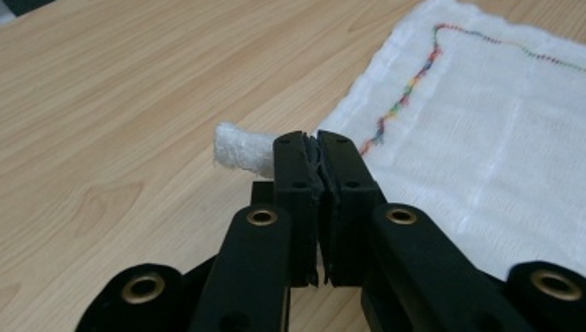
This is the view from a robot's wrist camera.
Prompt: Where along the depth axis is the small roll at (240, 149), counting from the camera? (in centimetres) Tell me briefly.
Response: The camera is separated from the small roll at (240, 149) by 13.1 centimetres.

Prompt: Where along the depth axis is the spot at pixel (119, 175), counting from the camera? (in centimetres) Tell me briefly.
Response: Relative to the camera, the spot at pixel (119, 175) sits at a depth of 18.1 centimetres.

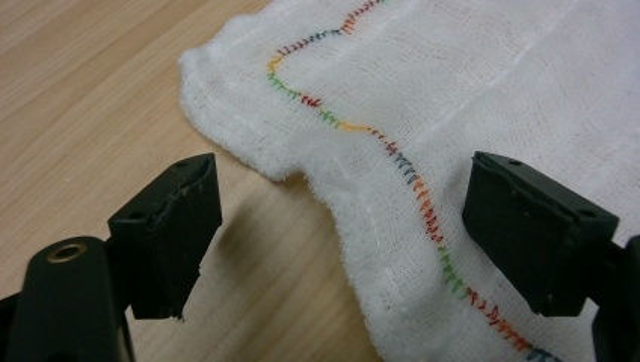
Prompt: Where along the depth axis is the cloth at (467, 128), counting from the camera? (in centimetres) Tell me briefly.
Response: The camera is separated from the cloth at (467, 128) by 10.7 centimetres.

Prompt: Where along the depth axis is the spot at pixel (298, 228), counting from the camera? (in centimetres) Tell me briefly.
Response: Relative to the camera, the spot at pixel (298, 228) sits at a depth of 10.5 centimetres.

